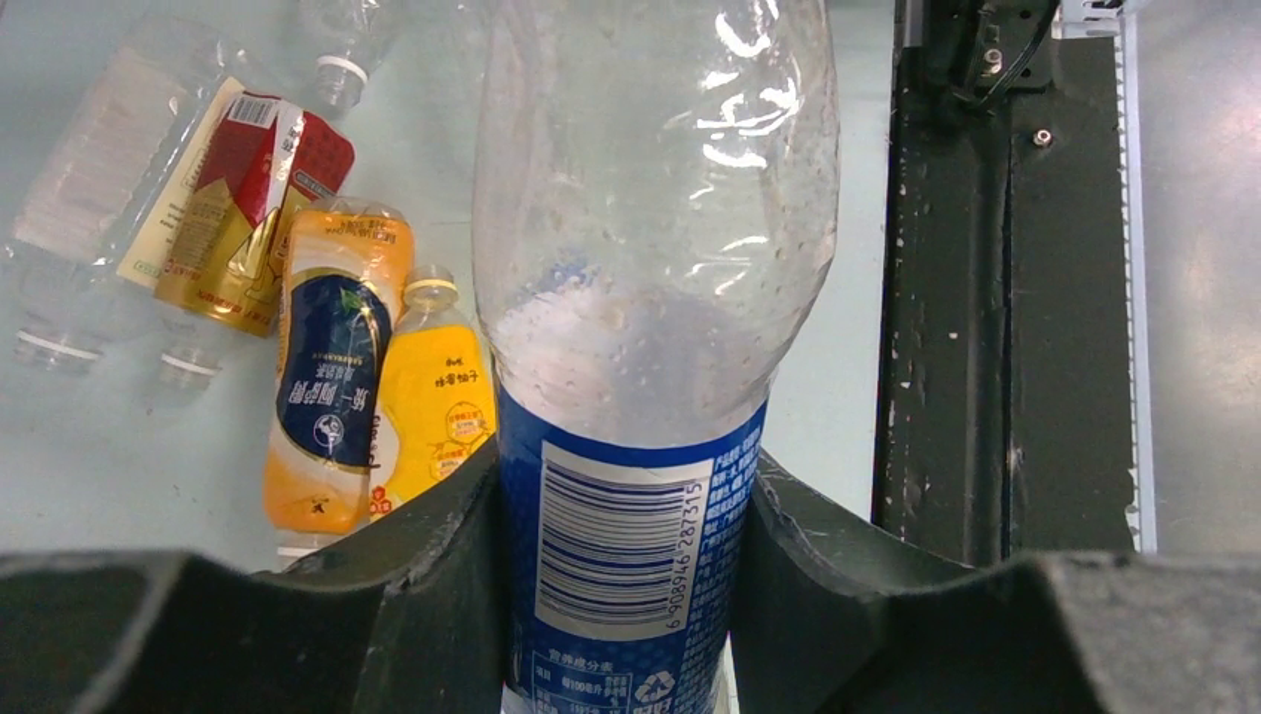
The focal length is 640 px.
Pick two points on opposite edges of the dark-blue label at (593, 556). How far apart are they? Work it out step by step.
Real span ≈ 3.4 cm
Opposite edges: (512, 551), (735, 565)
Span in pixels = √((735 − 512)² + (565 − 551)²) = 223 px
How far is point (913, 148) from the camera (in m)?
0.380
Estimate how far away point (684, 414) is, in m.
0.078
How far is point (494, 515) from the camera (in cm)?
10.2
